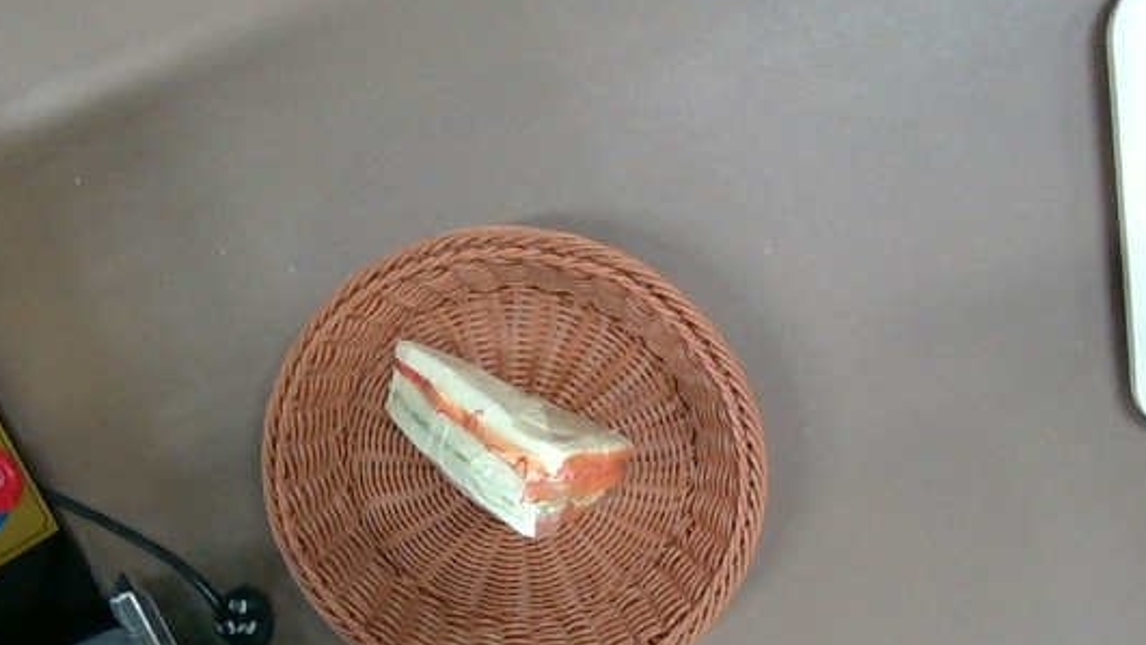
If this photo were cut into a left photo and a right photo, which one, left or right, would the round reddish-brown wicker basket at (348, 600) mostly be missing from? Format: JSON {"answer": "right"}
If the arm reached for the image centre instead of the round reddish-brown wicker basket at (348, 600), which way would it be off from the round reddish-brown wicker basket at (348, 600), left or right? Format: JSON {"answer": "right"}
